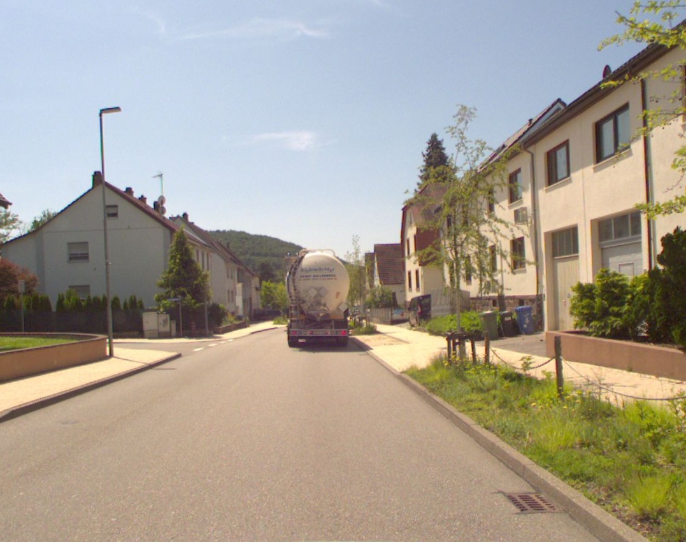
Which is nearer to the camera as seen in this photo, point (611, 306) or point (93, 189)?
point (611, 306)

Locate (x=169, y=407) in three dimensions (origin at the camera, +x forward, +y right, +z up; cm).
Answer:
(994, -289, -225)

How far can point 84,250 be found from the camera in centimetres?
4204

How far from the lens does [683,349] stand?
10495 mm

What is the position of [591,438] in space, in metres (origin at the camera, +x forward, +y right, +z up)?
(5.95, 2.35, -1.59)

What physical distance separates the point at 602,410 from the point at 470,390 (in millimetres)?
2668

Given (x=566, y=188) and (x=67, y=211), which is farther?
(x=67, y=211)

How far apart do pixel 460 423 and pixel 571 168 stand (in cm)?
1569

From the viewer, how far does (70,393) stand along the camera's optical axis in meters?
11.3

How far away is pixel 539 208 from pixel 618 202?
6.12 m

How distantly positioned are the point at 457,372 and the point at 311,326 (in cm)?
1254

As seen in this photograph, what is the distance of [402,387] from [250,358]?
8882 mm

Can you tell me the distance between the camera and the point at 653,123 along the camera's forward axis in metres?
4.26

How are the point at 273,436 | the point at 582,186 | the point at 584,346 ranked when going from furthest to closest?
1. the point at 582,186
2. the point at 584,346
3. the point at 273,436

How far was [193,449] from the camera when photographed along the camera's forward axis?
22.3 feet

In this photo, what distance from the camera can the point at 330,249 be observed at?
24.2 m

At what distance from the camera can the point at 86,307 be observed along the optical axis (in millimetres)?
33687

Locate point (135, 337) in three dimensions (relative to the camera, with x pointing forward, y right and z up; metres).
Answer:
(34.11, -11.82, -3.77)

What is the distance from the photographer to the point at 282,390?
1201cm

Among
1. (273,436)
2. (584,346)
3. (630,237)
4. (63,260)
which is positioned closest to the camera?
(273,436)

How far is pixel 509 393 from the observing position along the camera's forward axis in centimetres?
926

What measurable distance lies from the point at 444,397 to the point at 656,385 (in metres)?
3.36

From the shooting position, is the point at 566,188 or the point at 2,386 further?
the point at 566,188
